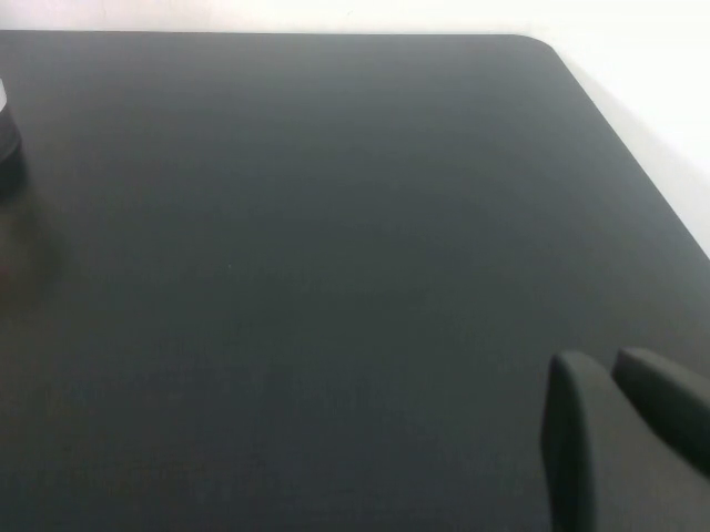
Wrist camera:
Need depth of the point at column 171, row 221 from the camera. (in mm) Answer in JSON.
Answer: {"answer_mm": 355}
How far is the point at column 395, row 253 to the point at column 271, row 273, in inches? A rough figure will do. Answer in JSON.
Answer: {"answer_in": 3}
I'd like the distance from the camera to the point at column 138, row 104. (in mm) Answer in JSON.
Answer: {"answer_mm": 439}
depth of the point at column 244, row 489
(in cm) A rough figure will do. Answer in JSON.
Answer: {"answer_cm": 25}
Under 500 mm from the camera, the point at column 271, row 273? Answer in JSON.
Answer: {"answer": true}
